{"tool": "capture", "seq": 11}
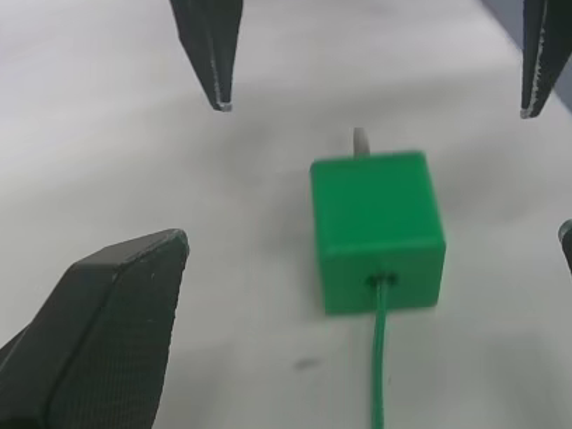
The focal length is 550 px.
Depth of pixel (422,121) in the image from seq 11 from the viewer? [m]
around 0.183 m
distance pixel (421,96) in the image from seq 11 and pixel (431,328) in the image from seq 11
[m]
around 0.091 m
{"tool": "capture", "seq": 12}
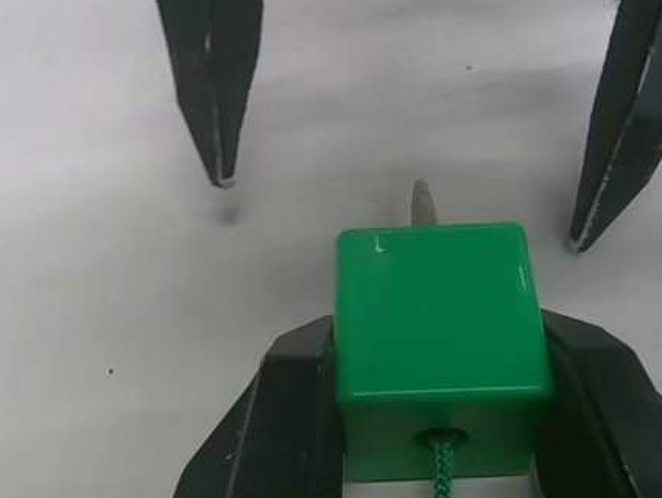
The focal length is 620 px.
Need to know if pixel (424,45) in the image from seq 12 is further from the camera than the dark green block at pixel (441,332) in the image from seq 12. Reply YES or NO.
YES
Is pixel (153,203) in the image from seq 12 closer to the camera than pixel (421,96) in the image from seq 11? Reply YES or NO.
YES
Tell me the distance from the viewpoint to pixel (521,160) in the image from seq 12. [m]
around 0.139 m
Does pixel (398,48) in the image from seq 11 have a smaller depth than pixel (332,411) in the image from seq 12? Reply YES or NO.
NO
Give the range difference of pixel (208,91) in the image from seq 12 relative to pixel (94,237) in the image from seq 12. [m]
around -0.024 m
